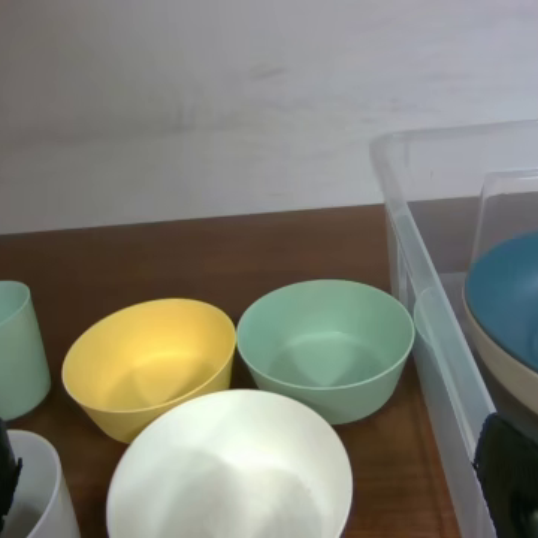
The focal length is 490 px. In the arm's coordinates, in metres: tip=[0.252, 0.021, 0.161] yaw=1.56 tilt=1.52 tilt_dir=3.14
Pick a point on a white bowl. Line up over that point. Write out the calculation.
White bowl: pixel (235, 471)
Spot straight below the gripper: below the picture
Offset right in the picture ≈ -0.028 m
Offset up in the picture ≈ 0.125 m
Picture right, in the arm's axes = (cos(yaw), sin(yaw)) = (cos(1.56), sin(1.56)) = (0.011, 1.000)
Picture up, in the arm's axes = (-sin(yaw), cos(yaw)) = (-1.000, 0.011)
Move = offset right × picture right + offset up × picture up = -0.028 × (0.011, 1.000) + 0.125 × (-1.000, 0.011) = (-0.125, -0.027) m
Goal = tip + move = (0.252, 0.021) + (-0.125, -0.027) = (0.127, -0.006) m
Length of the move = √((-0.125)² + (-0.027)²) = 0.128 m
Lined up to begin with (within 0.02 m)? 0.128 ≥ 0.02, so no
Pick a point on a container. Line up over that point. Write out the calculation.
Container: pixel (148, 359)
Spot straight below the gripper: below the picture
Offset right in the picture ≈ -0.103 m
Offset up in the picture ≈ 0.238 m
Picture right, in the arm's axes = (cos(yaw), sin(yaw)) = (cos(1.56), sin(1.56)) = (0.011, 1.000)
Picture up, in the arm's axes = (-sin(yaw), cos(yaw)) = (-1.000, 0.011)
Move = offset right × picture right + offset up × picture up = -0.103 × (0.011, 1.000) + 0.238 × (-1.000, 0.011) = (-0.239, -0.100) m
Goal = tip + move = (0.252, 0.021) + (-0.239, -0.100) = (0.013, -0.079) m
Length of the move = √((-0.239)² + (-0.100)²) = 0.259 m
Lined up to begin with (within 0.02 m)? 0.259 ≥ 0.02, so no
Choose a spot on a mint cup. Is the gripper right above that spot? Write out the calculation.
Mint cup: pixel (325, 331)
Spot straight below the gripper: below the picture
Offset right in the picture ≈ 0.039 m
Offset up in the picture ≈ 0.250 m
Picture right, in the arm's axes = (cos(yaw), sin(yaw)) = (cos(1.56), sin(1.56)) = (0.011, 1.000)
Picture up, in the arm's axes = (-sin(yaw), cos(yaw)) = (-1.000, 0.011)
Move = offset right × picture right + offset up × picture up = 0.039 × (0.011, 1.000) + 0.250 × (-1.000, 0.011) = (-0.250, 0.042) m
Goal = tip + move = (0.252, 0.021) + (-0.250, 0.042) = (0.002, 0.063) m
Length of the move = √((-0.250)² + 0.042²) = 0.254 m
Lined up (within 0.02 m)? 0.254 ≥ 0.02, so no
